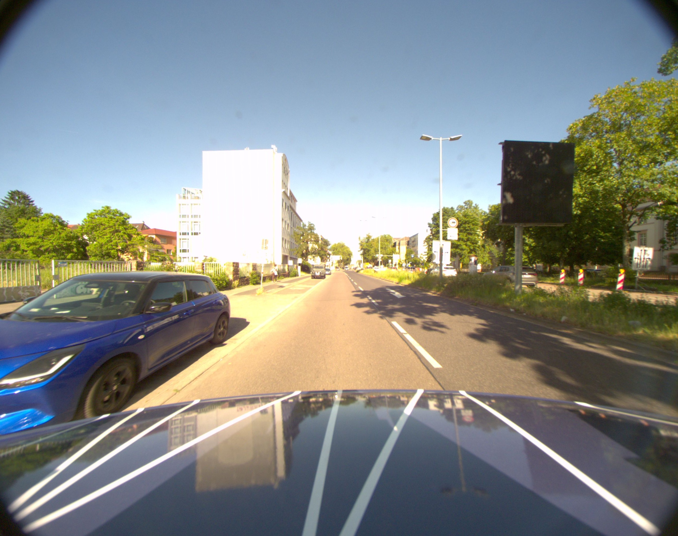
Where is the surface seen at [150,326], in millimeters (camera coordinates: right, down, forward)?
(-2440, 714, 3051)

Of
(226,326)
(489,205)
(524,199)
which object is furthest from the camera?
(489,205)

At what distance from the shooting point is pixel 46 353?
224cm

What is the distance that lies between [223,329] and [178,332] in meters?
1.52

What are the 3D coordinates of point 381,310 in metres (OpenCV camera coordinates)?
(1.55, 1.47, 8.96)

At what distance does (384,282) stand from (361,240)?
38.3 metres

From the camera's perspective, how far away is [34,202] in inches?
2699

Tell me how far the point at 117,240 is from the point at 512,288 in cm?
6156

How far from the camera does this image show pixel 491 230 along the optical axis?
103 feet

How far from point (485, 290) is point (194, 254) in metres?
54.3

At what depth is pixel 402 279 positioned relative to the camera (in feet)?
65.6

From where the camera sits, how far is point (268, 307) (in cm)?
1017

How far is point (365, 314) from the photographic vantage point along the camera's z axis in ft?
27.2

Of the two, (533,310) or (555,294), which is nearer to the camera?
(533,310)

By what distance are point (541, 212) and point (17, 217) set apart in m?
82.7

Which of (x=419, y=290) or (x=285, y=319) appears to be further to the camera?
(x=419, y=290)

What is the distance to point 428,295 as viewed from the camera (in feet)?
41.2

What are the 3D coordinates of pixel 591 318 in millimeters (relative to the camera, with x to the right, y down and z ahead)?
(5904, 1124, 5609)

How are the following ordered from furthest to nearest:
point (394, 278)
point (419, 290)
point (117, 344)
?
point (394, 278), point (419, 290), point (117, 344)

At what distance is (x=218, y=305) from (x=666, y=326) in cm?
877

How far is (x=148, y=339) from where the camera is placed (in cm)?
305

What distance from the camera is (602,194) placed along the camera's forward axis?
19853mm

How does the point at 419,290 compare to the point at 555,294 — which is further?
the point at 419,290
